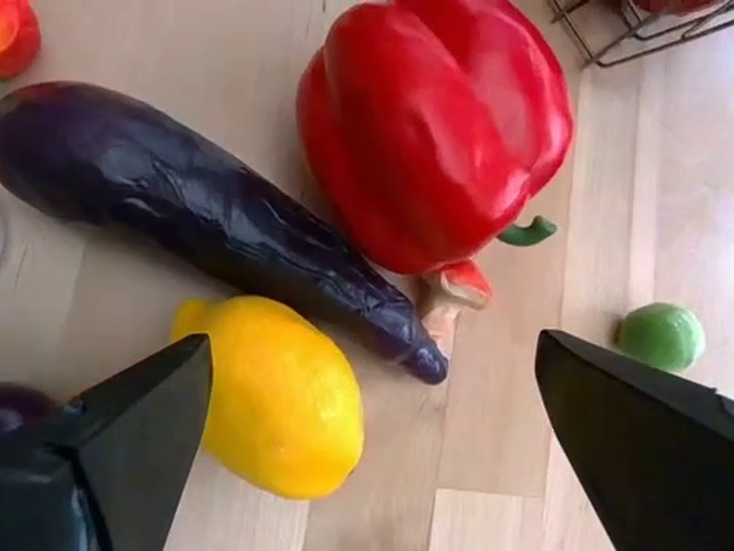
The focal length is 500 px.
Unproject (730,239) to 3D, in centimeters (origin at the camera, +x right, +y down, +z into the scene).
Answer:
(17.3, -1.7, 25.4)

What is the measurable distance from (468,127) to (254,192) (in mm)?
66

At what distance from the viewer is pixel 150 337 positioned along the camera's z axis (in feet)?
0.553

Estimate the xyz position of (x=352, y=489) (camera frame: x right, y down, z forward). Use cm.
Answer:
(-0.6, 7.9, 18.4)

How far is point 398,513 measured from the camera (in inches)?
7.39

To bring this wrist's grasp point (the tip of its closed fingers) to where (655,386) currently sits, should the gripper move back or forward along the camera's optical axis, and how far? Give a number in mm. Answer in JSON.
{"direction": "back", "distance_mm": 27}

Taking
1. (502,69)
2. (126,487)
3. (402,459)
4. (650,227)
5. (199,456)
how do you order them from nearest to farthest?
(126,487), (502,69), (199,456), (402,459), (650,227)

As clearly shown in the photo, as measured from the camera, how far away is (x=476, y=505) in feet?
0.649

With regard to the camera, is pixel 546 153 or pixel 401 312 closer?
pixel 546 153

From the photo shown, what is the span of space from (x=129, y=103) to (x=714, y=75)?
279 mm

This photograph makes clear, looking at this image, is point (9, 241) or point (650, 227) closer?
point (9, 241)

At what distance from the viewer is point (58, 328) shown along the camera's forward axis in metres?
0.160

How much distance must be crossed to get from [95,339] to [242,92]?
107mm

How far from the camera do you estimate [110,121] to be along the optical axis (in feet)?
0.452

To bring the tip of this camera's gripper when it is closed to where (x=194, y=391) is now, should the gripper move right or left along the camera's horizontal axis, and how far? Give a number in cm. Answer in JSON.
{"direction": "left", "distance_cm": 3.4}

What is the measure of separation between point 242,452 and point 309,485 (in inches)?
0.90

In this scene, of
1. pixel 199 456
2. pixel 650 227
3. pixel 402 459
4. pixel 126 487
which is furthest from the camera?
pixel 650 227

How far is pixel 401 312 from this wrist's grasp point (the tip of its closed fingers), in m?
0.064

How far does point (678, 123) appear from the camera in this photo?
0.835 feet

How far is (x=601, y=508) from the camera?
90 millimetres

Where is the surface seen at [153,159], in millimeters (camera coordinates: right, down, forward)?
(-62, -34, 140)

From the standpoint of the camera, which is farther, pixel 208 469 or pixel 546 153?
pixel 208 469

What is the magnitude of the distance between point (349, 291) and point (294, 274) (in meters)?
0.019

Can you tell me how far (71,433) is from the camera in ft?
0.200

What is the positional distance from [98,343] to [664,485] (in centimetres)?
16.1

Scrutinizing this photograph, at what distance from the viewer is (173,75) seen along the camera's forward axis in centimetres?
18.3

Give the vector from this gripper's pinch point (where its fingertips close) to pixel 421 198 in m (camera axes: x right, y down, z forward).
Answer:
(0.015, -0.040, 0.030)
